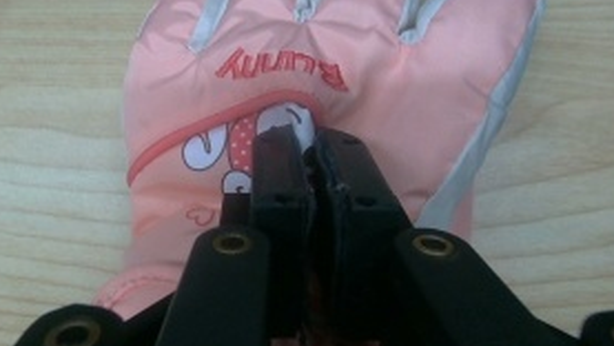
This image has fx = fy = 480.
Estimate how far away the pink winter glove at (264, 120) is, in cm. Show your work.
Actual size ≈ 8.9 cm
Endpoints: (125, 103), (485, 148)
Size in the image = √((485 - 125)² + (148 - 103)²) = 363 px
Depth = focal length × actual size / size in the image = 480 × 8.9 / 363 = 11.8 cm
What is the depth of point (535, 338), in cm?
5.2
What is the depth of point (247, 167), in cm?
10.2
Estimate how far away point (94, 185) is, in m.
0.152
